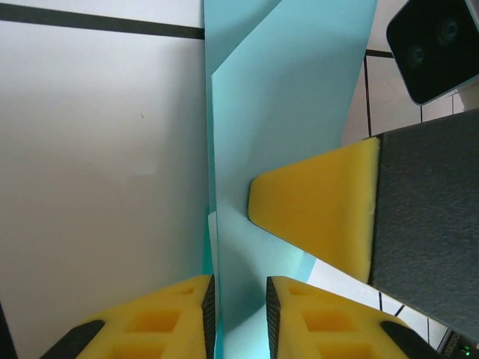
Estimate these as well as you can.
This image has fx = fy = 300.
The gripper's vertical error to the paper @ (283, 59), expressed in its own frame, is 6 centimeters up.
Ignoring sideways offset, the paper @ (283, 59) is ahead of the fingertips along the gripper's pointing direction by 8 centimeters.
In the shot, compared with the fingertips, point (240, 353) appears lower.
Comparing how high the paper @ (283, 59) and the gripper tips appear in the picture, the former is higher.
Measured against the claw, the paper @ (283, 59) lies right.
